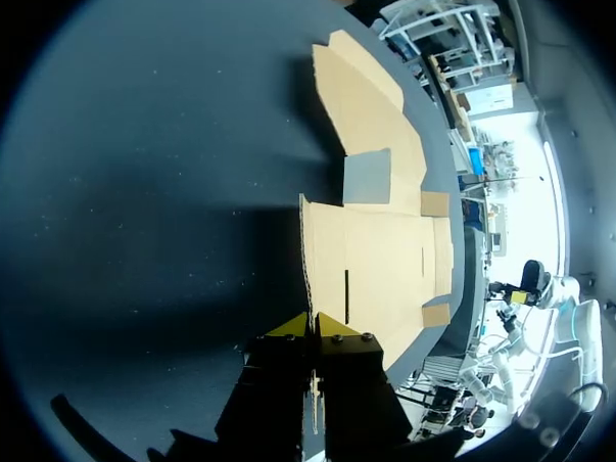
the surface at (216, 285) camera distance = 10.6 centimeters
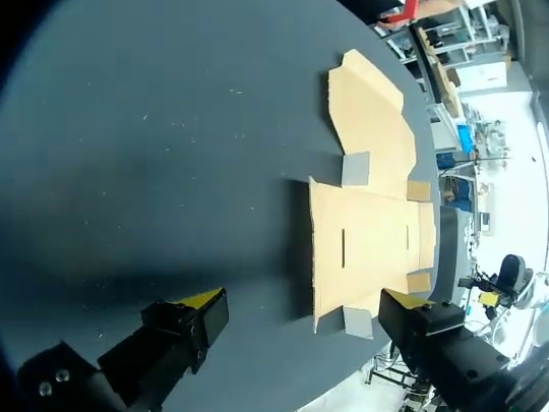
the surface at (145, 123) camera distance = 12.6 centimeters
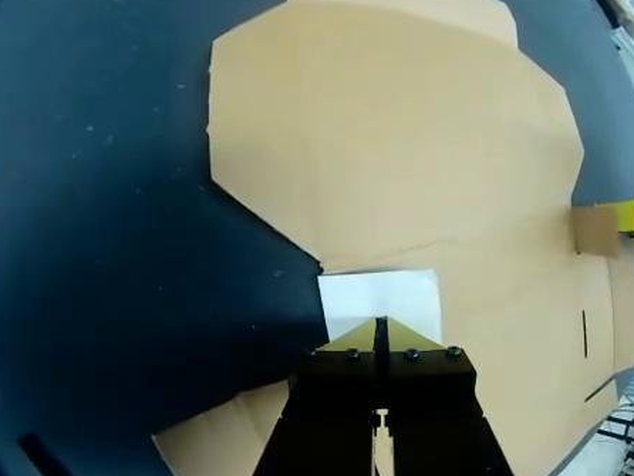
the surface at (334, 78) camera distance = 12.6 centimeters
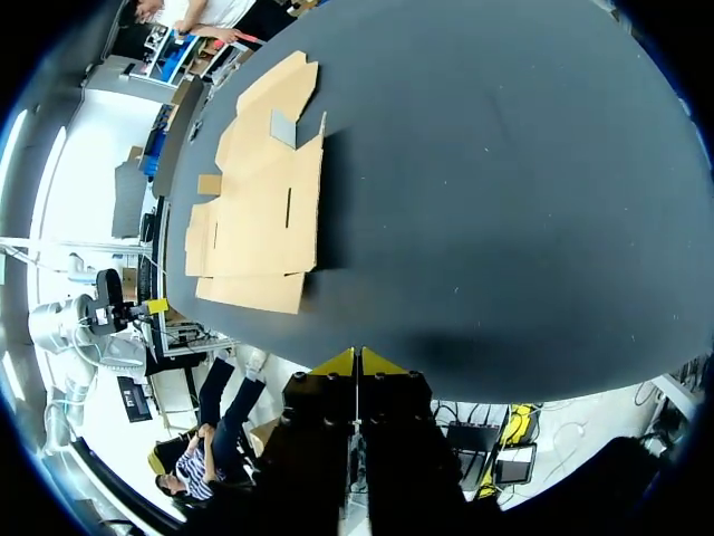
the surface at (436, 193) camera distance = 15.1 centimeters
